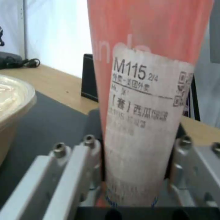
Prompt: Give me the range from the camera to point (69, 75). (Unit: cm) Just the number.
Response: 64.3

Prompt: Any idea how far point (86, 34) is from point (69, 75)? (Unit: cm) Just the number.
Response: 14.8

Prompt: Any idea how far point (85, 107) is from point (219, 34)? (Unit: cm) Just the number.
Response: 138.5

